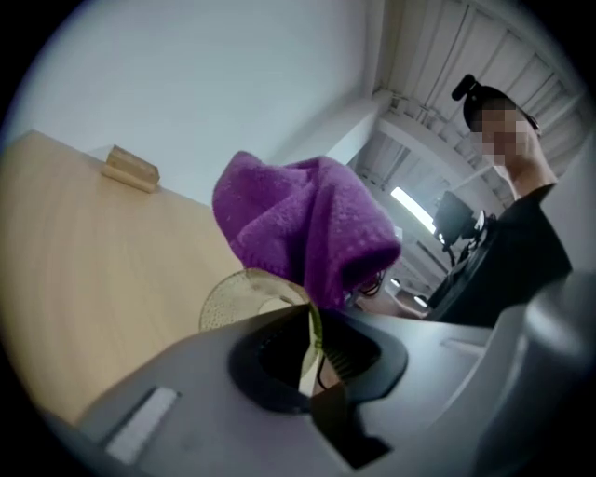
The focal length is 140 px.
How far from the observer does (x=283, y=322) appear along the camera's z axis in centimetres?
7.3

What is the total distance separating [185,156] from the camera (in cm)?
49.4

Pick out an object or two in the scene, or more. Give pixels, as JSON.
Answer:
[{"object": "see-through mug", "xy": [244, 296]}]

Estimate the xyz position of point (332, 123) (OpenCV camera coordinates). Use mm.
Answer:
(247, -971, 1009)

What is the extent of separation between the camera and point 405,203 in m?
1.797

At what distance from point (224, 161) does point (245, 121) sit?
250 millimetres

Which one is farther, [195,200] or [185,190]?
[195,200]

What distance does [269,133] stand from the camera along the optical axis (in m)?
0.764

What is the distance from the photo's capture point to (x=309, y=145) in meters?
1.018

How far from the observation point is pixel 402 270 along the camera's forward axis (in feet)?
11.485

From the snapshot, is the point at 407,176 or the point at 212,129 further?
the point at 407,176

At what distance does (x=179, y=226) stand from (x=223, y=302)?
518mm

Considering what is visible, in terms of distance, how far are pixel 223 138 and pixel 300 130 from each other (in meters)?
0.594

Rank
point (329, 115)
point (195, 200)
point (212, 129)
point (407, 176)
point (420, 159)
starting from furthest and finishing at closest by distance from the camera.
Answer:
point (407, 176)
point (420, 159)
point (329, 115)
point (195, 200)
point (212, 129)

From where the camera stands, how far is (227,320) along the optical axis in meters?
0.111

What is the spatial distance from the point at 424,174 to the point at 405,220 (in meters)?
1.404

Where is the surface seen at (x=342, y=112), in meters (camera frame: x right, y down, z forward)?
(0.345, -1.125, 1.008)

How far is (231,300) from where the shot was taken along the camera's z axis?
114 mm
